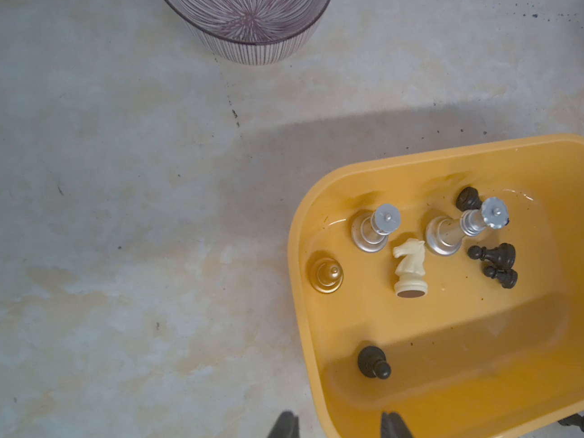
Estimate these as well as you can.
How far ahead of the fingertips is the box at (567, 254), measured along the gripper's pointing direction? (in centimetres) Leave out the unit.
16.3
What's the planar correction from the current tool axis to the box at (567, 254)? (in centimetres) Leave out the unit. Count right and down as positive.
[+20.0, +3.2]
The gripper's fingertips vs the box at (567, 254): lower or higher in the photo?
lower
